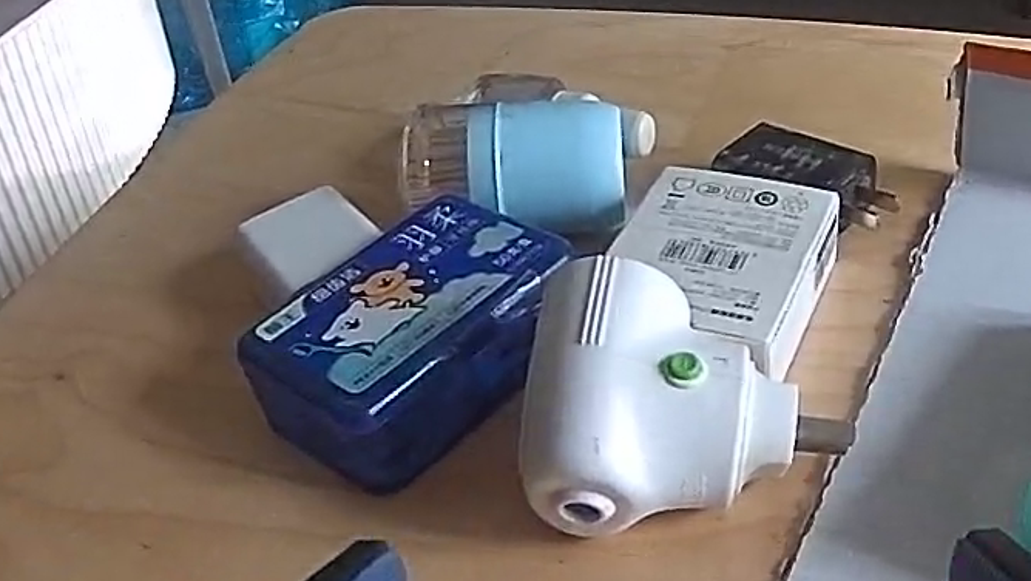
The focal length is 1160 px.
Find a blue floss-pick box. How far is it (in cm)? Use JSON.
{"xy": [408, 343], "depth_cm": 30.1}
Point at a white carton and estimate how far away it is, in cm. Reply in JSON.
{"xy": [743, 246], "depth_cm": 33.5}
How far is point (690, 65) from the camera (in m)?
0.488
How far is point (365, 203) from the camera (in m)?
0.421
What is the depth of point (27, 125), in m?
0.639
